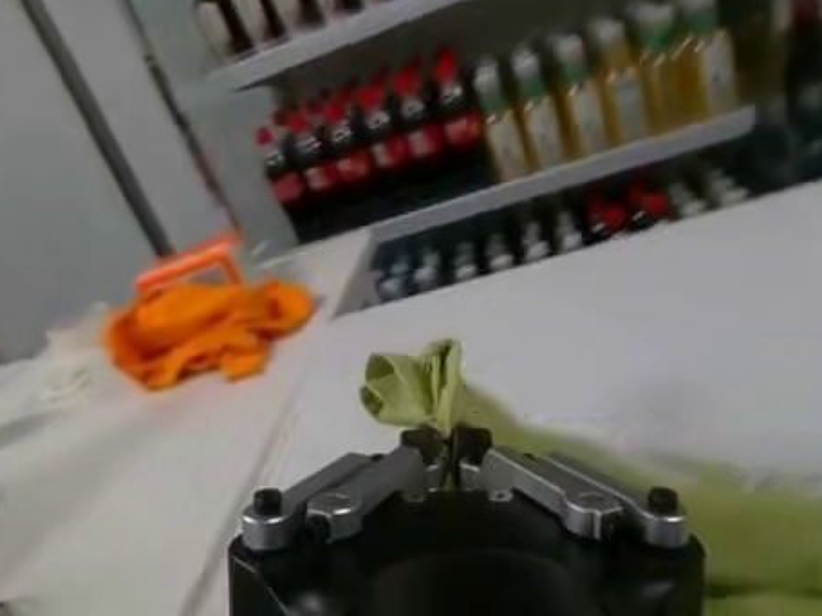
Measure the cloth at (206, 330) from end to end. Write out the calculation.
Actual span ≈ 23.7 cm
Opposite edges: (107, 344), (309, 316)
Span in pixels = sqrt((309 - 107)^2 + (344 - 316)^2) = 204 px
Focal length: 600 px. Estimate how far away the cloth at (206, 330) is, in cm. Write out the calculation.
Distance from the camera = focal length * actual span / span in pixels = 600 * 23.7 / 204 = 69.7 cm
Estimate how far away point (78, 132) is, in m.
1.730
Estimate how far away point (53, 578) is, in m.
0.445
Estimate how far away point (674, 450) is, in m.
0.344
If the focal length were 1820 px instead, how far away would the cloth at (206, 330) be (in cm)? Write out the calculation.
Distance from the camera = focal length * actual span / span in pixels = 1820 * 23.7 / 204 = 211.4 cm
